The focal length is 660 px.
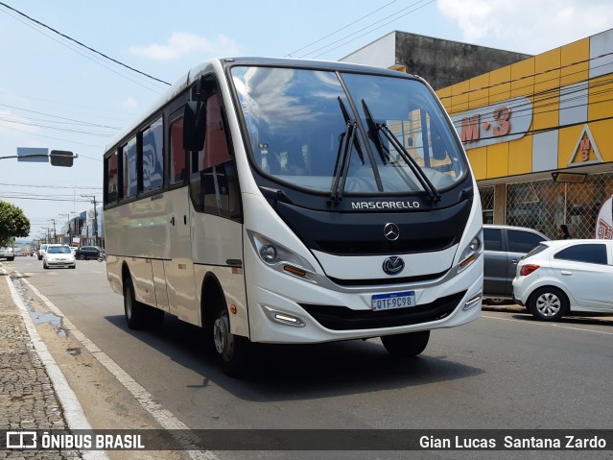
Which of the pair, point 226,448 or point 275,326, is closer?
point 226,448

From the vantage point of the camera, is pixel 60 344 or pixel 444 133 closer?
pixel 444 133

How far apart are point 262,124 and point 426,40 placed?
2740 cm

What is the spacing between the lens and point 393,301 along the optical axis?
5907 mm

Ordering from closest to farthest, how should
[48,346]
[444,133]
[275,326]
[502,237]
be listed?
[275,326]
[444,133]
[48,346]
[502,237]

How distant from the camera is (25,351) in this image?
28.2 ft

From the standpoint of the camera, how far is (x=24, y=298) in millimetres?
18276

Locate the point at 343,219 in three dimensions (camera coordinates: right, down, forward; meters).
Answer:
(0.32, -0.09, 5.73)

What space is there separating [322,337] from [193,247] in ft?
6.98

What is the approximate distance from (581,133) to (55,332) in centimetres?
1503

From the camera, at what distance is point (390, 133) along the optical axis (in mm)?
6356

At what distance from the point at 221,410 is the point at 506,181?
19.4m

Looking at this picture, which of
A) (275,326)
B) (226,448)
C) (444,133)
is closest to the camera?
(226,448)

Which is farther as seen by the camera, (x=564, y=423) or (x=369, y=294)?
(x=369, y=294)

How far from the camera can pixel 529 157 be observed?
68.7ft

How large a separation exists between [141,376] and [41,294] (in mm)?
13819

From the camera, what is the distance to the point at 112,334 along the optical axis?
10.5 metres

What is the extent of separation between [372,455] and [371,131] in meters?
3.11

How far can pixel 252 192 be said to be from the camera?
5.72 metres

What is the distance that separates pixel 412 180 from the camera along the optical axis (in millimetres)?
6216

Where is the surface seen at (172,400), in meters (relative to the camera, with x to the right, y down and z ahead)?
(-1.22, 1.54, 6.01)

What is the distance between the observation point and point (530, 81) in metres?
21.1

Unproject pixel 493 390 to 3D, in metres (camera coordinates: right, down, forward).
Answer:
(1.67, 1.43, 5.93)
